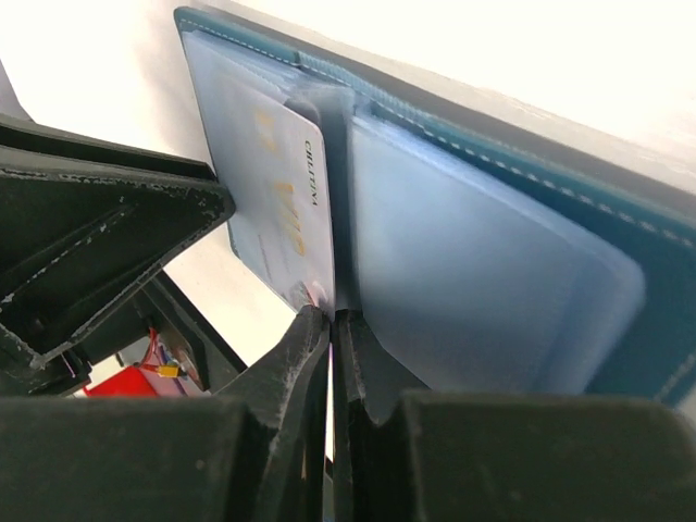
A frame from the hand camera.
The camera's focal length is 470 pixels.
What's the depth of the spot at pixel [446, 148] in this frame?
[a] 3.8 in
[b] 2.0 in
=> [a] 3.8 in
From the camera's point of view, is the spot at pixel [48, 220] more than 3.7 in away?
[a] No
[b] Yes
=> [b] Yes
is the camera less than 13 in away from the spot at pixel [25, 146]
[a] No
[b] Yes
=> [b] Yes
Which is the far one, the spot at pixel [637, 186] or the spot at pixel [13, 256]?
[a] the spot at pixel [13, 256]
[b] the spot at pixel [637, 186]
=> [a] the spot at pixel [13, 256]
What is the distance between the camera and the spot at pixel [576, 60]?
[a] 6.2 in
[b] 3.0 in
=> [b] 3.0 in
